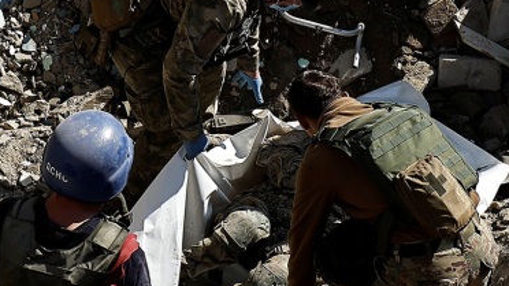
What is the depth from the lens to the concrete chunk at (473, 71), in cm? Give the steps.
Edge pixels: (436, 71), (503, 76)
Actual span across the line of sight: about 37.4 cm
Span in the image = sqrt((503 - 436)^2 + (76 - 71)^2) = 67 px
Focal length: about 1110 px
Depth = focal length * actual span / span in the image = 1110 * 37.4 / 67 = 619.6 cm
